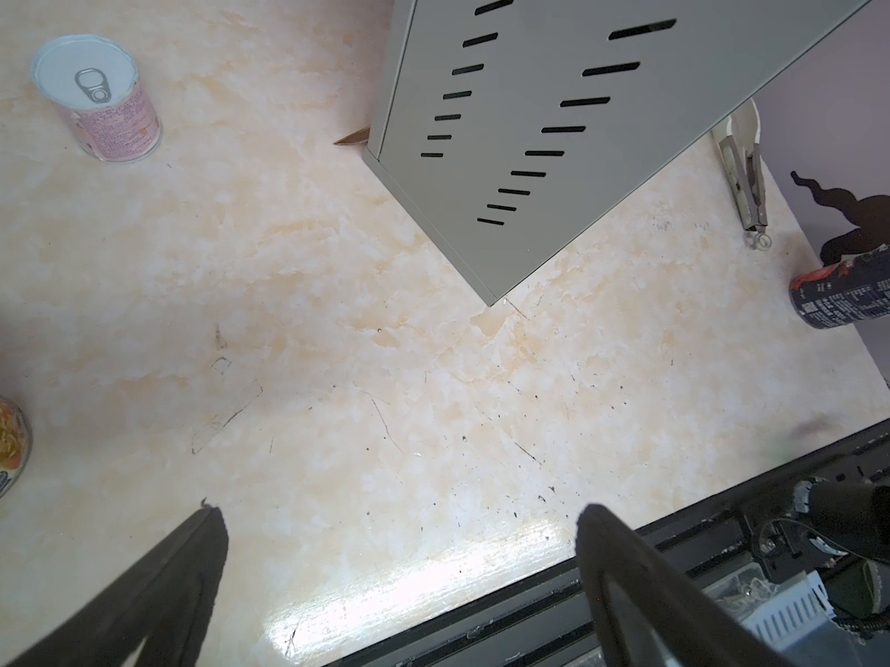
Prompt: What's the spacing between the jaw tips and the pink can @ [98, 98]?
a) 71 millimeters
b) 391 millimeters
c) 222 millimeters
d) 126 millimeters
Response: b

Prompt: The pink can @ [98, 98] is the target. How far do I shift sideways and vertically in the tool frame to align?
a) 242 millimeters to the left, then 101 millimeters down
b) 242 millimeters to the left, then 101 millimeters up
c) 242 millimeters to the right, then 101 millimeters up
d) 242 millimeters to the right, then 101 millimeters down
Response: b

